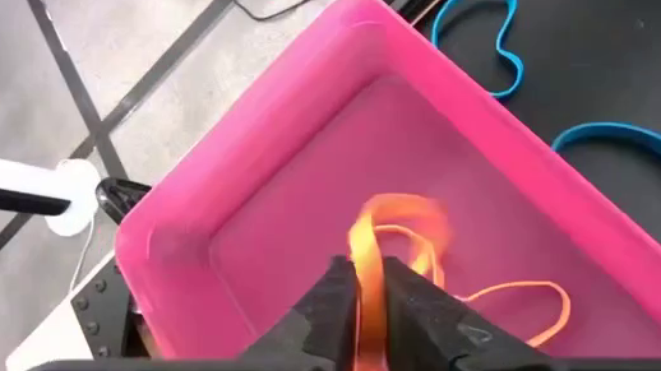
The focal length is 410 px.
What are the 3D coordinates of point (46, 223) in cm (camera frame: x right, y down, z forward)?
(-113.4, 15.3, 162.6)

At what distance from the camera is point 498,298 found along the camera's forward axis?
200mm

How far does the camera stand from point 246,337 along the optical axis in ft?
0.798

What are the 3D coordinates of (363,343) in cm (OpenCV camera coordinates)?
(0.7, 3.5, 9.1)

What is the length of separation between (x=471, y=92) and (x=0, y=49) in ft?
8.396

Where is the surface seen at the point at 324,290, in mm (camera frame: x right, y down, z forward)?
(-1, 21, 82)

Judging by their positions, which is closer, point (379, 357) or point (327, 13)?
point (379, 357)

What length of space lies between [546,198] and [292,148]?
0.464 feet

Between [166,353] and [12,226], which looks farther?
[12,226]

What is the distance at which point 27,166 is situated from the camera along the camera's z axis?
4.971ft

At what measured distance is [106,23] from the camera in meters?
1.721

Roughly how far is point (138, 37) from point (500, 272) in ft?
5.789

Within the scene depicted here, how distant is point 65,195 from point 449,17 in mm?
1754

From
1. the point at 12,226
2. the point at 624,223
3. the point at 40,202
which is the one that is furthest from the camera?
the point at 12,226

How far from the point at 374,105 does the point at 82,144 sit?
1.731 meters

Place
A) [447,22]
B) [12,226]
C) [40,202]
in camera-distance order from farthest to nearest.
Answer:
[12,226]
[40,202]
[447,22]

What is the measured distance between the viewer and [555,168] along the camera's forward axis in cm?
14.8

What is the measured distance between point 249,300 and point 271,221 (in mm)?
51

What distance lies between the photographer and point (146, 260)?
22.8 cm

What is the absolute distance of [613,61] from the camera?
205 millimetres

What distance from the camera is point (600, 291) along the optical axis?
0.185m

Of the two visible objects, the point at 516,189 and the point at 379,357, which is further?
the point at 516,189

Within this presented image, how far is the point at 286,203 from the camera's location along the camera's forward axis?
25.5 cm
